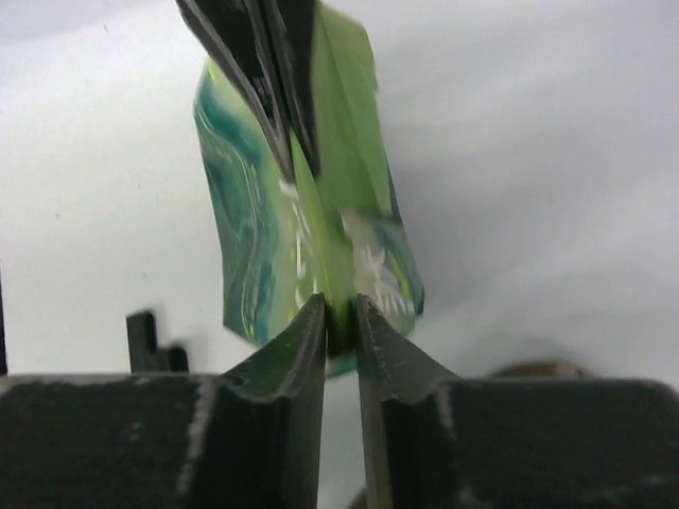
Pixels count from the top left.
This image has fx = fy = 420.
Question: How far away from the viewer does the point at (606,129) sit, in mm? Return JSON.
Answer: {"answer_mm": 353}

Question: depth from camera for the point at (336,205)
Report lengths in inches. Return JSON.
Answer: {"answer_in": 6.7}

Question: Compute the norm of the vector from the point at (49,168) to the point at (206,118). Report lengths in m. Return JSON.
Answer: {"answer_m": 0.244}

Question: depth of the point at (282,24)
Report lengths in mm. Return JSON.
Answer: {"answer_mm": 119}

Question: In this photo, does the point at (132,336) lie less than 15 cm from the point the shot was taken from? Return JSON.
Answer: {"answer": false}

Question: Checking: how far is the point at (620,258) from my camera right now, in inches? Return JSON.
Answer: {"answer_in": 12.9}

